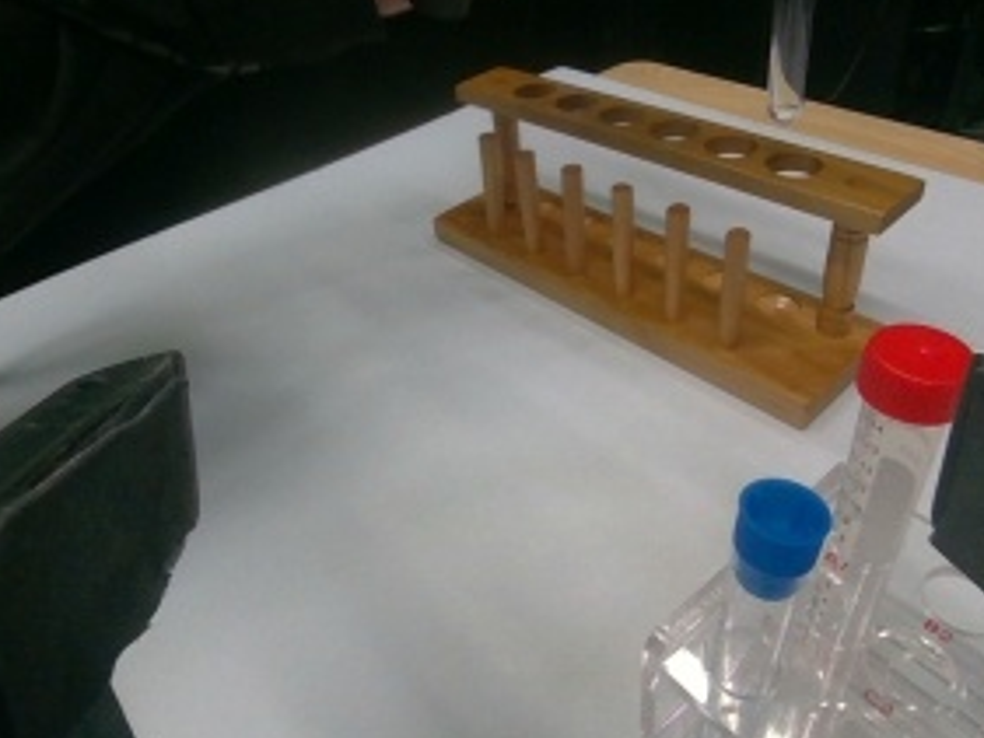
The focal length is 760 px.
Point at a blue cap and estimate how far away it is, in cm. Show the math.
Location: (782, 522)
Edge pixels: (750, 589), (798, 483)
Apparent size = √((798 - 750)² + (589 - 483)²) = 116 px
Physical size ≈ 2.2 cm
Distance = focal length · physical size / apparent size = 760 · 2.2 / 116 = 14.4 cm
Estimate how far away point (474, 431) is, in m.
0.330
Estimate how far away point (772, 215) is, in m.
0.449
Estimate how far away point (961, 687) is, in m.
0.159
